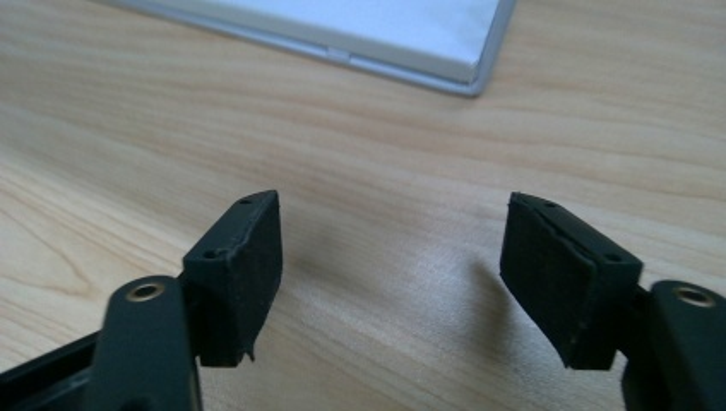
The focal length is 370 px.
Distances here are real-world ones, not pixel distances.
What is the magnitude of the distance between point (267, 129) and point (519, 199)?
92 millimetres

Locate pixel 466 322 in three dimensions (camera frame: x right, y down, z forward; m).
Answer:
(0.029, 0.032, 0.103)

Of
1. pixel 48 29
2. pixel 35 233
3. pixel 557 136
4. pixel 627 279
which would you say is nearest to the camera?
pixel 627 279

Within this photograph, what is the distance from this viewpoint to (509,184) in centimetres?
12.7

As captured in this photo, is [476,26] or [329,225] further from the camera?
[476,26]

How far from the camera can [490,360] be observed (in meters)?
0.10

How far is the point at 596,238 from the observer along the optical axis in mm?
71

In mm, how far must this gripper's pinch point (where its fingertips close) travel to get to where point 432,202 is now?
20

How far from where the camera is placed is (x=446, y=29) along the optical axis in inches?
5.52

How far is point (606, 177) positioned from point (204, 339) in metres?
0.13

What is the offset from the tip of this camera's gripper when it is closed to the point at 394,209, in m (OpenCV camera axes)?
(0.002, -0.007, 0.009)

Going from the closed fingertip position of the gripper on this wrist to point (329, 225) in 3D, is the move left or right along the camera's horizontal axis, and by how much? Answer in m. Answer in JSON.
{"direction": "left", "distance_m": 0.019}

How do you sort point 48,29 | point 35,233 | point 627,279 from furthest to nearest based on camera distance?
1. point 48,29
2. point 35,233
3. point 627,279

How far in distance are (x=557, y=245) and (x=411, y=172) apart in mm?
63

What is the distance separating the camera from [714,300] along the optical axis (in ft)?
0.20

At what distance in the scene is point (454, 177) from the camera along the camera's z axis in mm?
128

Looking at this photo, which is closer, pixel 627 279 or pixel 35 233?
pixel 627 279

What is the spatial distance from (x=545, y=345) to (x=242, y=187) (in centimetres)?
10.4

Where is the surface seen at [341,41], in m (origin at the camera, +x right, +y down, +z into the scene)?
(-0.008, -0.065, 0.146)

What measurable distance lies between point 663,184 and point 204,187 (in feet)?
0.52

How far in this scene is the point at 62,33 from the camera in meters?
0.17

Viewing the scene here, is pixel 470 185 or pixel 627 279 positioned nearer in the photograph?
pixel 627 279

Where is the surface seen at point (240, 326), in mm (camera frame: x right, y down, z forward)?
(-23, 22, 69)

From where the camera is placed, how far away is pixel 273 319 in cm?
10.4

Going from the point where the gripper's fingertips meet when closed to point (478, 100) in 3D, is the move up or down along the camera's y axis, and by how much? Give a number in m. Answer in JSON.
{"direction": "up", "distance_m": 0.050}

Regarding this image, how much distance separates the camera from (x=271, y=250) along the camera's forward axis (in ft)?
0.29

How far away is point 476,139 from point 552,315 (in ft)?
0.25
